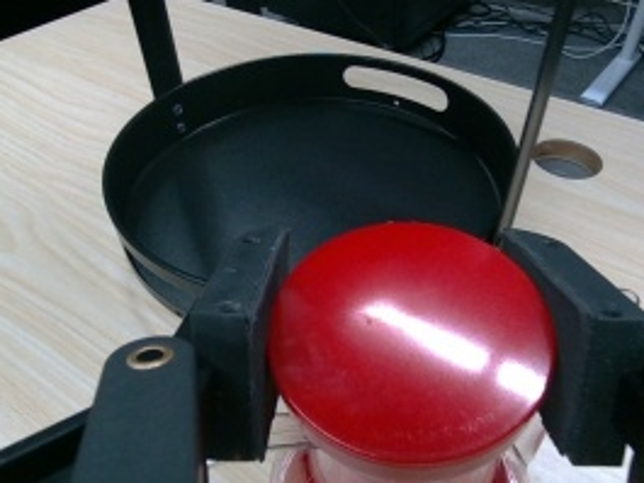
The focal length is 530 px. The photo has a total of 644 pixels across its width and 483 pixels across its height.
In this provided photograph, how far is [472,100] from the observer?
36.7 cm

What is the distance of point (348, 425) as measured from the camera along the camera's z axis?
0.07m

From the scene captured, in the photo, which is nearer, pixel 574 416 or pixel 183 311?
pixel 574 416

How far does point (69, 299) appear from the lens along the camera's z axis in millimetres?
299

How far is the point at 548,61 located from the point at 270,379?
188 mm

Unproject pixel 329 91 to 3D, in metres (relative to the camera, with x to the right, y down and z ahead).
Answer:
(0.006, -0.124, 0.433)

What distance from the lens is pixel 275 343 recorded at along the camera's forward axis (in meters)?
0.08

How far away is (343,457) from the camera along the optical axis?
70mm

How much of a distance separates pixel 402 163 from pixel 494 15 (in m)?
2.01

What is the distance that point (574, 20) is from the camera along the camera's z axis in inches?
78.68

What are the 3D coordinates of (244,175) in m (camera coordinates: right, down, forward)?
(-0.054, -0.046, 0.371)

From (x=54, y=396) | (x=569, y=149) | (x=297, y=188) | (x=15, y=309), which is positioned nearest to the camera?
(x=54, y=396)

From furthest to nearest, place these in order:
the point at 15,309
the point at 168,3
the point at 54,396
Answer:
1. the point at 168,3
2. the point at 15,309
3. the point at 54,396

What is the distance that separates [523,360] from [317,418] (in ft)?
0.10

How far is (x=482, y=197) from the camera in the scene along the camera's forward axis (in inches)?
13.47

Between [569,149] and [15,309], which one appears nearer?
[15,309]

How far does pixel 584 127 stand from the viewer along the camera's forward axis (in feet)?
1.33

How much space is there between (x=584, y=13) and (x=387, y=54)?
1902mm

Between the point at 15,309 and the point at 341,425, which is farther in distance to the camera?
the point at 15,309

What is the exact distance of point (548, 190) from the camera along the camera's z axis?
1.146 feet

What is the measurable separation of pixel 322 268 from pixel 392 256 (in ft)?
0.04

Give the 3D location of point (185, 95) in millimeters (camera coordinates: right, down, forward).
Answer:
(-99, -107, 390)

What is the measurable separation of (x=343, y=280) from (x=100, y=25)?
592mm
